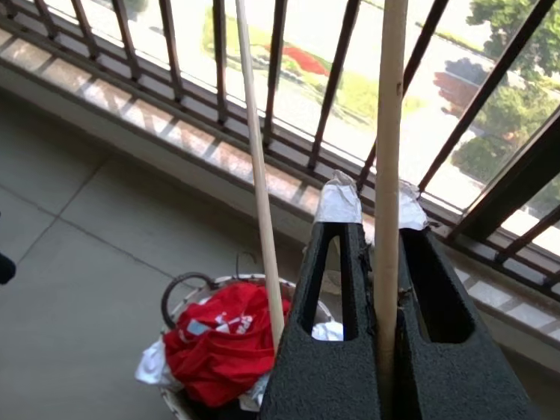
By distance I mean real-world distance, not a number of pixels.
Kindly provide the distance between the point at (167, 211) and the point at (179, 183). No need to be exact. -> 0.1 m
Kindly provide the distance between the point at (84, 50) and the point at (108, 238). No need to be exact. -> 0.5 m
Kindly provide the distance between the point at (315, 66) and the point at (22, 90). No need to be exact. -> 1.0 m
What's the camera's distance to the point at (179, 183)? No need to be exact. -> 1.4 m
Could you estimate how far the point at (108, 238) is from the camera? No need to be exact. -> 1.4 m
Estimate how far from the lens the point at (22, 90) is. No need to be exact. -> 1.5 m
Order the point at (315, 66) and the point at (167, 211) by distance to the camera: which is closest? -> The point at (315, 66)
